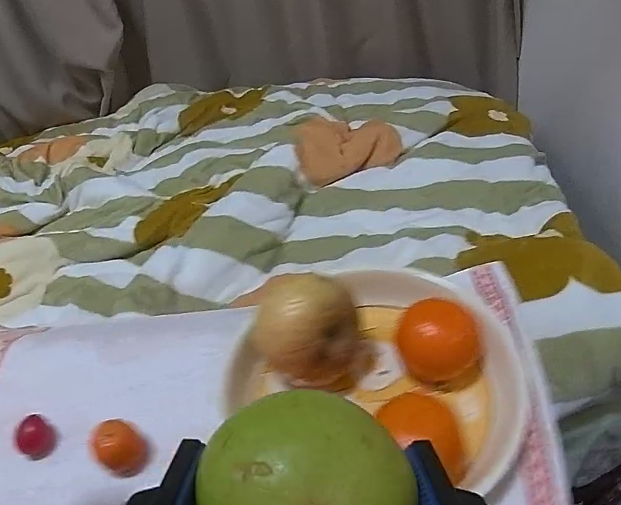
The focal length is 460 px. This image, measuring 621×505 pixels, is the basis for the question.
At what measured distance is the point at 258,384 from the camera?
308mm

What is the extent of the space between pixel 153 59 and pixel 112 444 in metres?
1.29

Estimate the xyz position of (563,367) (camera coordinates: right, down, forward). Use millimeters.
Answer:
(278, 114, 431)

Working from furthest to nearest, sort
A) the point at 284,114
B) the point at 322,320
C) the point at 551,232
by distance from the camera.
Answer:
the point at 284,114, the point at 551,232, the point at 322,320

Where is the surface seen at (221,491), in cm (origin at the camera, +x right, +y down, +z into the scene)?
(-1.8, 4.7, 8.0)

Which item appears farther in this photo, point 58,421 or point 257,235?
point 257,235

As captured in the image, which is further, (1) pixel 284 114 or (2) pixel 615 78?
(1) pixel 284 114

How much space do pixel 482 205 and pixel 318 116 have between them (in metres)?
0.41

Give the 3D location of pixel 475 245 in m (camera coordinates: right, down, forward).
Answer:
(0.228, -0.015, 0.607)

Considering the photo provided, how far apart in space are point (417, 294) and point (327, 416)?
0.26 m

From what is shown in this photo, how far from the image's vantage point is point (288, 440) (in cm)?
8.3

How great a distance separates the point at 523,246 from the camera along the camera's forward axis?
1.737ft

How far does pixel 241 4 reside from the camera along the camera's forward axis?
119.9 centimetres

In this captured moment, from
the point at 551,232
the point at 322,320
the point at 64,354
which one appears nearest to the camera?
the point at 322,320

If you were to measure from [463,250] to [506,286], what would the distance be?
21.9cm

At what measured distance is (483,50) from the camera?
1.25 meters

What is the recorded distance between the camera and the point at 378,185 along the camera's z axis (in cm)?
82.5

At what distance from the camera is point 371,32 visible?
49.59 inches

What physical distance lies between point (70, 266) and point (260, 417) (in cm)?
78.9

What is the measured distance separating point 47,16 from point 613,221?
1.51m

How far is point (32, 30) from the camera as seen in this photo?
107.7 cm

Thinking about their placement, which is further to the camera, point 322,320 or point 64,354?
point 64,354

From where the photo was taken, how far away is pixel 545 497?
0.22 metres
